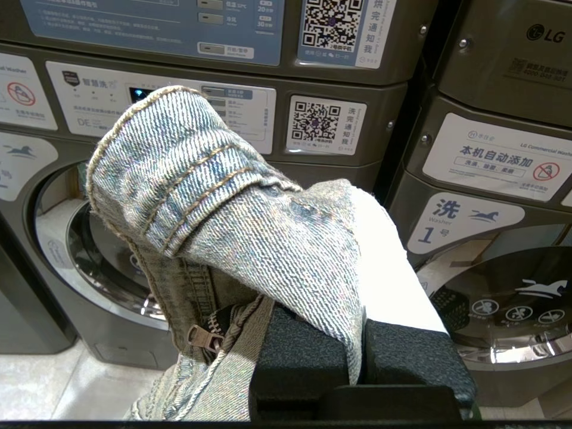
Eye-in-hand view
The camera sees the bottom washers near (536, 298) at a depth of 76.1 cm.
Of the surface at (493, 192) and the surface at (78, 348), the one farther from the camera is the surface at (78, 348).
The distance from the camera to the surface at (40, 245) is 76.9 cm.
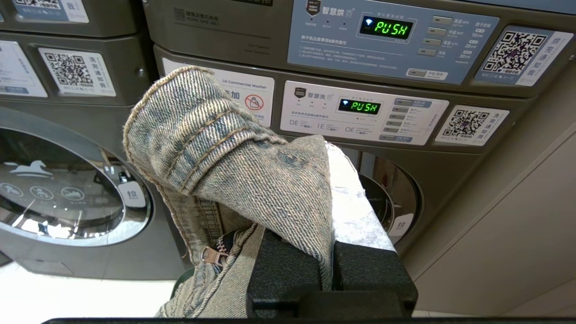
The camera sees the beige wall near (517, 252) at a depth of 85.8 cm.
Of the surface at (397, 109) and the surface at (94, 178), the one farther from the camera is the surface at (94, 178).
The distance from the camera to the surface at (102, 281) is 113.4 cm.
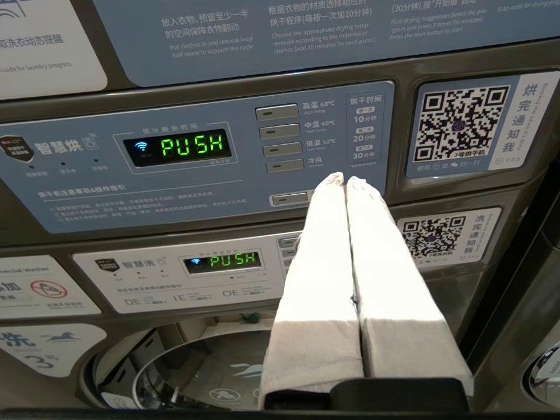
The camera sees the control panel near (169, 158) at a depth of 27.4 cm.
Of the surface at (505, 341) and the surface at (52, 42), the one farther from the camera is the surface at (505, 341).
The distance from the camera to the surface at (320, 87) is 23.9 cm.
